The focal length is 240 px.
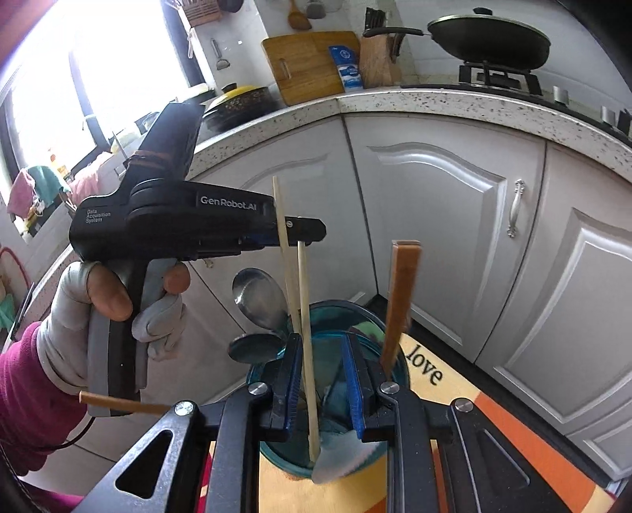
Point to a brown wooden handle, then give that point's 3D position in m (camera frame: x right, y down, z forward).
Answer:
(401, 299), at (0.035, 0.008, 0.096)

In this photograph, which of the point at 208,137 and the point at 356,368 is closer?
the point at 356,368

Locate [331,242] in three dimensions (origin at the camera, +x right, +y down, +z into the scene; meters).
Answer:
(0.038, -0.105, 0.672)

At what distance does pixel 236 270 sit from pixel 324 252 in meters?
0.25

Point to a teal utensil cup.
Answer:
[355, 315]

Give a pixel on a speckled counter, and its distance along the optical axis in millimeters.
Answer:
(434, 100), 270 millimeters

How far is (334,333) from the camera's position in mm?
188

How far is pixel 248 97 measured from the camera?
1.903ft

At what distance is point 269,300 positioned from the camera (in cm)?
17.7

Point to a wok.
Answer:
(490, 33)

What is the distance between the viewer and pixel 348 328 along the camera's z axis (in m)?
0.18

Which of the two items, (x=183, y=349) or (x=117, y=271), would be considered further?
(x=183, y=349)

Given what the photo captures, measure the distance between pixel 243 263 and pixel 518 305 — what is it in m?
0.61

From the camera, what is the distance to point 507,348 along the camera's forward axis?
455 mm

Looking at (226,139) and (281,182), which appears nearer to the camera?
(226,139)

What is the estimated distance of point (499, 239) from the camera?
13.76 inches

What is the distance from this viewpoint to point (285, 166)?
0.48m

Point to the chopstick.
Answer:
[306,336]

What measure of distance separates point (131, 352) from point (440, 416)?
15.2 cm

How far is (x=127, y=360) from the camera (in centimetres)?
10.3

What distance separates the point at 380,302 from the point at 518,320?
0.56 m

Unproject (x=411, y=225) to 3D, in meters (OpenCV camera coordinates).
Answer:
(0.227, -0.131, 0.548)
